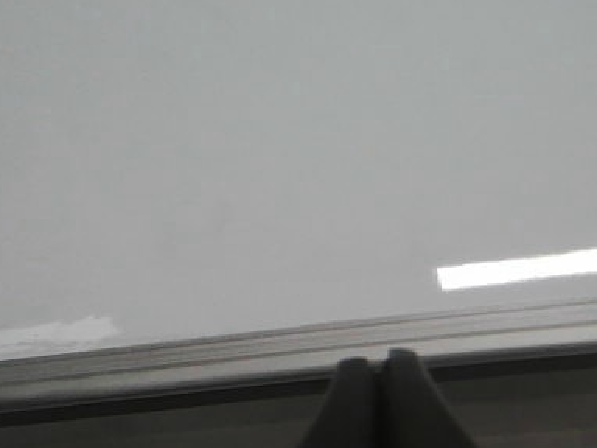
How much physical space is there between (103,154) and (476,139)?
16.0 centimetres

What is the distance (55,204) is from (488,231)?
18.7 cm

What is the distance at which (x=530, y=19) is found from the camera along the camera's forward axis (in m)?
0.291

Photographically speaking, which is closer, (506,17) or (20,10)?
(506,17)

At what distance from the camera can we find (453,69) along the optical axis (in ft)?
0.981

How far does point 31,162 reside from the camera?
35.0cm

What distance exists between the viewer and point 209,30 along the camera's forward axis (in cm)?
33.0

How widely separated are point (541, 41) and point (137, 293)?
0.195 m

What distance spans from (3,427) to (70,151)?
123mm

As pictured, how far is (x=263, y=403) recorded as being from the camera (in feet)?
1.053

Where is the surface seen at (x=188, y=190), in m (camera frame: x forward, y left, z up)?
(0.327, 0.046, 0.014)

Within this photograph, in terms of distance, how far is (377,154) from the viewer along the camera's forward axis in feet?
1.003

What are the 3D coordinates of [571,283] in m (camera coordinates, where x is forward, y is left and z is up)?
(0.282, -0.104, -0.023)

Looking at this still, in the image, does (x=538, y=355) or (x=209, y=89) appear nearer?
(x=538, y=355)

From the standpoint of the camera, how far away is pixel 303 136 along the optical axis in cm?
31.5

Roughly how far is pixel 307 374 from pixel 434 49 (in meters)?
0.139

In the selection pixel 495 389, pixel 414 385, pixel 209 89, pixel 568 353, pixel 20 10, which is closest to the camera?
pixel 414 385

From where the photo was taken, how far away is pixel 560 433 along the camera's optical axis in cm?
34.2

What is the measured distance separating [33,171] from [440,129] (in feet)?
0.588

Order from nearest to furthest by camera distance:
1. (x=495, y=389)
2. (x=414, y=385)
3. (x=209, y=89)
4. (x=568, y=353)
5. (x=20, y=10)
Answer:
(x=414, y=385) → (x=568, y=353) → (x=495, y=389) → (x=209, y=89) → (x=20, y=10)

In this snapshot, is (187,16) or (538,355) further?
(187,16)

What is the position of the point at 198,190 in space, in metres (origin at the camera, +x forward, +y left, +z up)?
(0.326, 0.042, 0.014)

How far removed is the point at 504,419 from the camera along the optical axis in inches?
13.04
